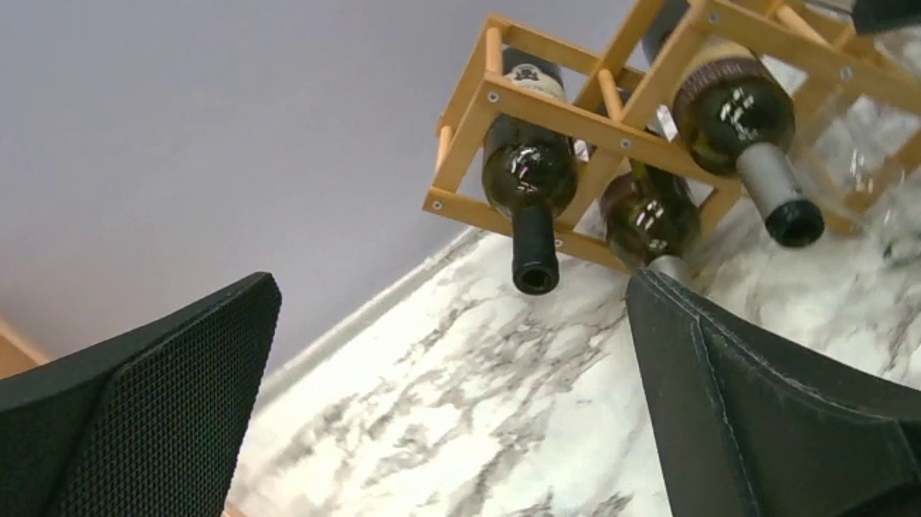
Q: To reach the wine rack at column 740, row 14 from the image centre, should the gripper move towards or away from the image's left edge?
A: Away from
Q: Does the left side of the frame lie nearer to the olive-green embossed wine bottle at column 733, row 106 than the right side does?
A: No
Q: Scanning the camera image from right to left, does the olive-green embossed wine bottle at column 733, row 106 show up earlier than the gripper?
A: Yes
